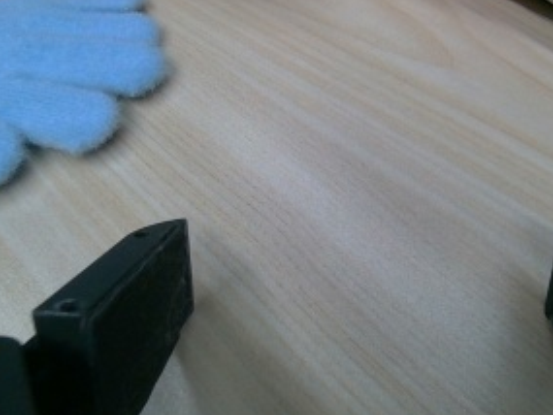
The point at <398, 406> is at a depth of 0.088 m.
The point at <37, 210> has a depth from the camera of 0.123 m.
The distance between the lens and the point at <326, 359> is 0.094 m.
